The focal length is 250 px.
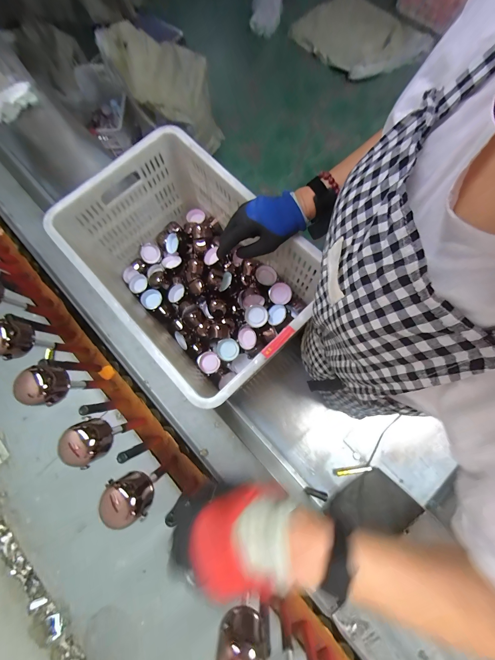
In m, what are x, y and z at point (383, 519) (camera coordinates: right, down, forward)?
(0.276, 0.385, 0.500)

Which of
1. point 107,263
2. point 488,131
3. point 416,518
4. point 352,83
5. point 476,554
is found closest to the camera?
point 488,131

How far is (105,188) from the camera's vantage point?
1.817 ft

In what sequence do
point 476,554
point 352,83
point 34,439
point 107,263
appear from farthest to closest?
1. point 352,83
2. point 107,263
3. point 34,439
4. point 476,554

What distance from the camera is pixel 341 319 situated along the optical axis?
24.7cm

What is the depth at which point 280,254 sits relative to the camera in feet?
1.858

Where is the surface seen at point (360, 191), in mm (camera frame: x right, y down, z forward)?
(109, -135, 239)

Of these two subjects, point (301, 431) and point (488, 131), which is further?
point (301, 431)

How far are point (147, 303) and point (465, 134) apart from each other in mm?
675

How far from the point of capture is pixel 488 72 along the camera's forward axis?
16.1 cm

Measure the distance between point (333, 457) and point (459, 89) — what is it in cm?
73.1

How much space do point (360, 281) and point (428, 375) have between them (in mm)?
91

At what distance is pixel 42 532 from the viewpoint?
0.503 m

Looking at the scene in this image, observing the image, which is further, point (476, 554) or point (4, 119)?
point (4, 119)

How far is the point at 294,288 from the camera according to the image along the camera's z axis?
64.7 centimetres

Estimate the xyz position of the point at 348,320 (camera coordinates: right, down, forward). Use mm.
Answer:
(96, -9, 234)

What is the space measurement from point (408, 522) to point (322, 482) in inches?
8.24

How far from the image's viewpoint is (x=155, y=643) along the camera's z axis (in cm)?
46.0

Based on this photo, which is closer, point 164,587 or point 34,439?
point 164,587

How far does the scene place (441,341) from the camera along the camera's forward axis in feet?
0.567

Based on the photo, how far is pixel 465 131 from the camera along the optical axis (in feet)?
0.567

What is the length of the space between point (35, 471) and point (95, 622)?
0.310 meters

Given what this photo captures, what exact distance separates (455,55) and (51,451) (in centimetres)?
83.8
